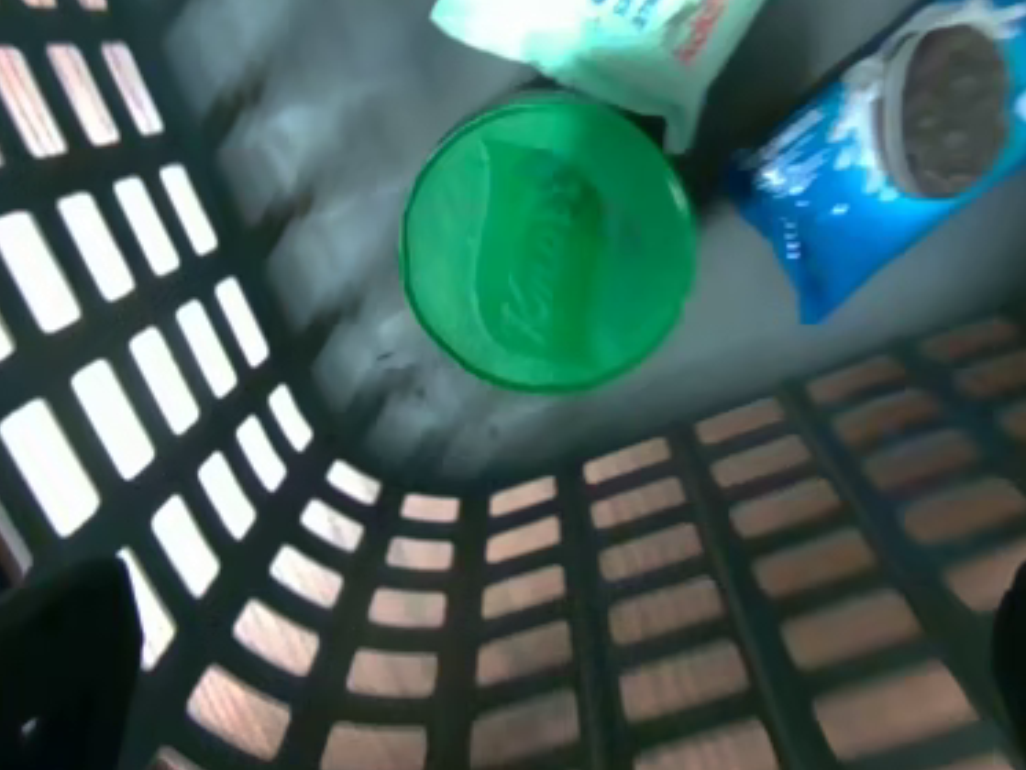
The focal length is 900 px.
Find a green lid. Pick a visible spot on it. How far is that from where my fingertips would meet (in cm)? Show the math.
Where the fingertips would meet: at (550, 609), depth ≈ 9.5 cm
Green lid: at (548, 218), depth ≈ 19.4 cm
Forward = object depth - fingertip depth = 19.4 - 9.5 = 9.9 cm
Right of the fingertips ≈ -0.1 cm
Down from the fingertips ≈ -5.0 cm
Straight-line distance = √(forward² + right² + down²) = √(9.9² + (-0.1)² + (-5.0)²) = 11.1 cm
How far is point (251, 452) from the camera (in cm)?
24.0
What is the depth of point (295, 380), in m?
0.276
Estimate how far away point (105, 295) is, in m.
0.203
